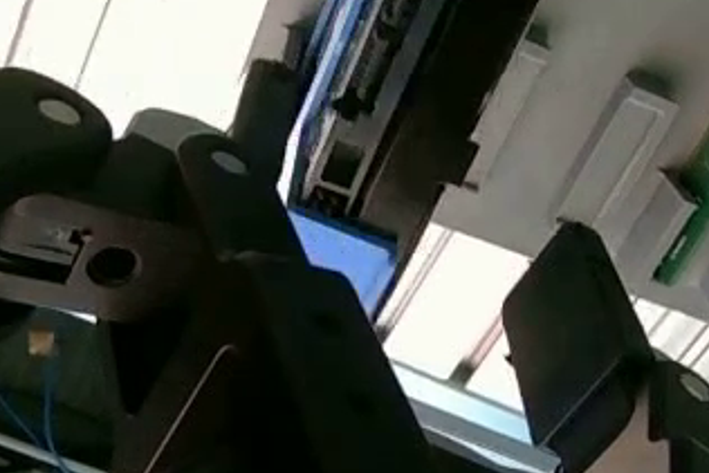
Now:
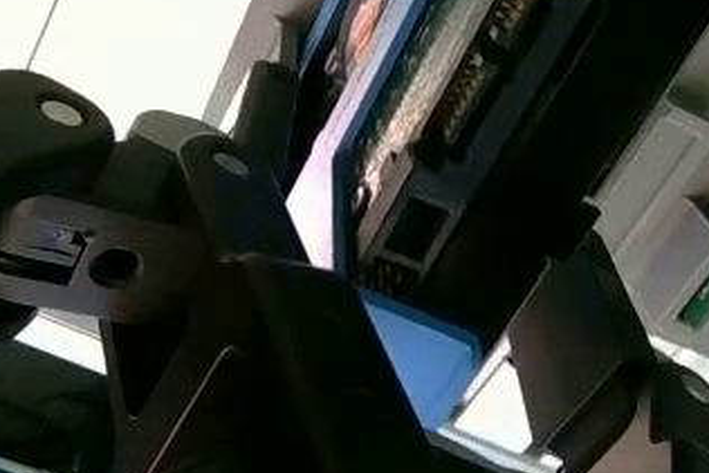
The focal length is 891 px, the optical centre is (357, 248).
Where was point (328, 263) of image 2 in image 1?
[284, 192]
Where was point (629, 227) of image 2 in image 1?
[604, 197]
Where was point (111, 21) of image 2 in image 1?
[147, 32]
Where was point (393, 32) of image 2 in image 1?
[342, 25]
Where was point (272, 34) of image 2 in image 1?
[281, 41]
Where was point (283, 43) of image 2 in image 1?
[288, 47]
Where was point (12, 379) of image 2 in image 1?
[84, 384]
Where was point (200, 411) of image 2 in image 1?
on the gripper
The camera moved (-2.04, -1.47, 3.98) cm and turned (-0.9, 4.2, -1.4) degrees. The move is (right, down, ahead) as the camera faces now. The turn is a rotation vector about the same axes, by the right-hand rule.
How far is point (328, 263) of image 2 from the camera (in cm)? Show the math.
In image 1: (284, 192)
Lens distortion: small
With the camera's turn undone = (284, 192) rotated by (0.9, -4.2, 1.4) degrees = (219, 175)
Shift in x = 219 − 328 = -109 px
Pixels from centre = 219 − 357 = -138 px
Depth = (focal length × move right − pixels from centre × move ahead) ÷ shift = (891 × (-2.04) − (-138) × 3.98) ÷ (-109) = (-1817.64 − (-549.24)) ÷ (-109) = -1268.4 ÷ (-109) = 11.6 cm
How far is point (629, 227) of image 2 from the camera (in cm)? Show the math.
In image 1: (604, 197)
Lens distortion: small
With the camera's turn undone = (604, 197) rotated by (0.9, -4.2, 1.4) degrees = (536, 189)
Shift in x = 536 − 629 = -93 px
Pixels from centre = 536 − 357 = 179 px
Depth = (focal length × move right − pixels from centre × move ahead) ÷ shift = (891 × (-2.04) − 179 × 3.98) ÷ (-93) = (-1817.64 − 712.42) ÷ (-93) = -2530.06 ÷ (-93) = 27.2 cm
